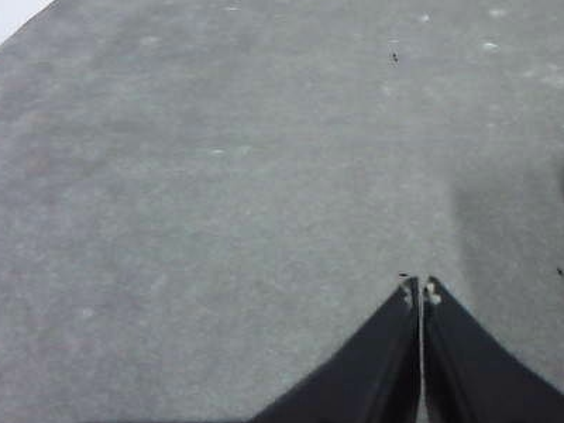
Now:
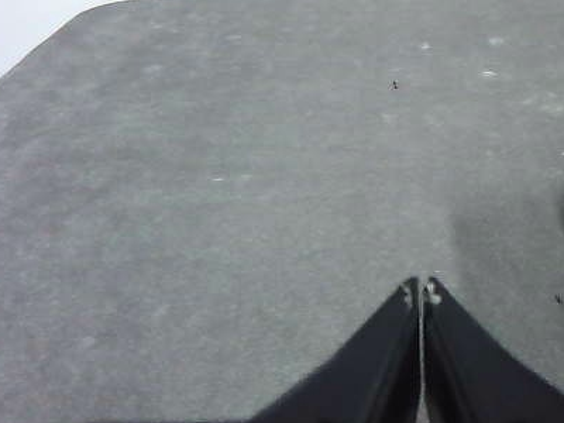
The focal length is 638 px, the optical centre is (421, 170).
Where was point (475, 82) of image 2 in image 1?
[476, 54]
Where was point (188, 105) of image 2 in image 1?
[185, 77]
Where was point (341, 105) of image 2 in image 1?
[341, 77]
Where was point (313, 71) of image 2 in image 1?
[312, 43]
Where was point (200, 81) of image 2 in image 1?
[197, 53]
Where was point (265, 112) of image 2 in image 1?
[263, 84]
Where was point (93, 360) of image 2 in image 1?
[92, 331]
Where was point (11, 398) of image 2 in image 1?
[10, 369]
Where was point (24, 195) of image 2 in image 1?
[20, 167]
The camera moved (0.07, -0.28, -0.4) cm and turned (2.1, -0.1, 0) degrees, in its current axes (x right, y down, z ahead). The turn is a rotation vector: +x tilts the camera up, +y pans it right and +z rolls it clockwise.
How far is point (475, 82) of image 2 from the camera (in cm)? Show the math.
Match in image 1: (476, 54)
Lens distortion: small
Corrected for the turn = (476, 54) rotated by (-2.1, 0.1, 0) degrees = (477, 78)
Shift in y = 78 - 82 = -4 px, too small to triangulate
Depth by eye ≈ 50.8 cm
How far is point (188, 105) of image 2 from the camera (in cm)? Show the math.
Match in image 1: (185, 77)
Lens distortion: small
Corrected for the turn = (185, 77) rotated by (-2.1, 0.1, 0) degrees = (187, 101)
Shift in y = 101 - 105 = -4 px, too small to triangulate
Depth by eye ≈ 49.2 cm
